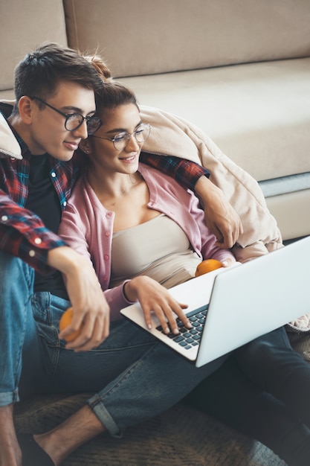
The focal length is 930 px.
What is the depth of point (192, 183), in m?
2.646
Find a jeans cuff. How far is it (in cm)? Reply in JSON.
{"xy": [104, 416], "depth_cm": 234.3}
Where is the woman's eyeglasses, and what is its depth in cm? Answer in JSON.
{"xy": [126, 135], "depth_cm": 248.0}
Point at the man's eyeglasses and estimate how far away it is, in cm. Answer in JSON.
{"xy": [75, 119], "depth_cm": 232.0}
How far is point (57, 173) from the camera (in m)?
2.504
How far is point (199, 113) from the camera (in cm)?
331.0
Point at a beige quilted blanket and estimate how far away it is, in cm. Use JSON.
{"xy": [221, 176], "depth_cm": 274.3}
